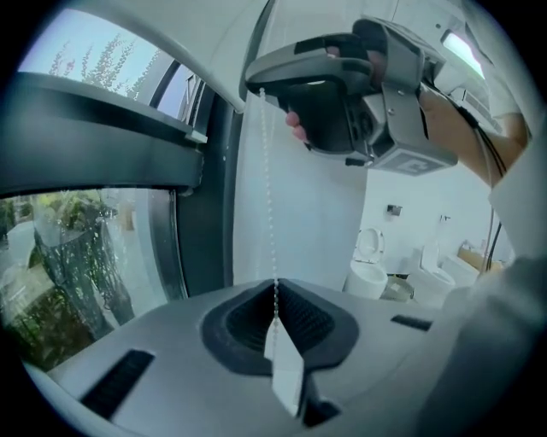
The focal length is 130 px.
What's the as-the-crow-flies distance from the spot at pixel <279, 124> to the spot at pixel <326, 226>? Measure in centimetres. 19.9 cm
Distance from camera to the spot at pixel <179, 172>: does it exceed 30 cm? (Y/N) N
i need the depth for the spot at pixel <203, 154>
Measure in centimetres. 20.4 cm
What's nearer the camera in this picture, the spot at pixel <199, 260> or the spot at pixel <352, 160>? The spot at pixel <352, 160>
